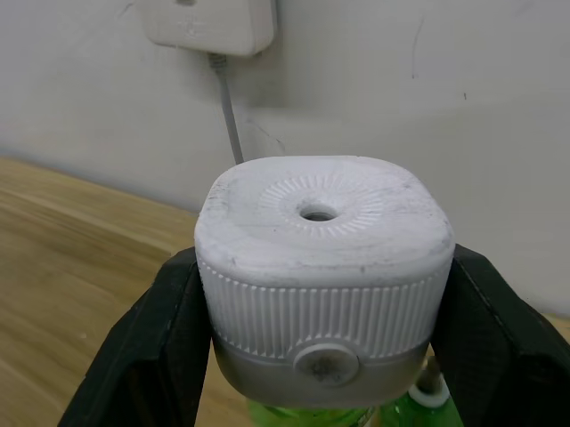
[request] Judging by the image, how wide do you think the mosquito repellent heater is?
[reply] roughly 5 cm
